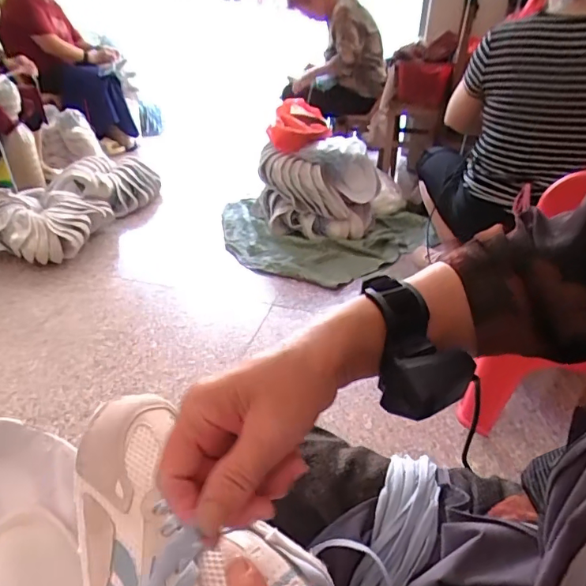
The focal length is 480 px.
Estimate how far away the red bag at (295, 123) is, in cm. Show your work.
Edge pixels: (268, 136), (320, 112)
True size ≈ 22.8 cm
Apparent size = √((320 − 268)² + (136 − 112)²) = 57 px
Distance from the camera = focal length × true size ÷ apparent size = 480 × 22.8 ÷ 57 = 192.0 cm
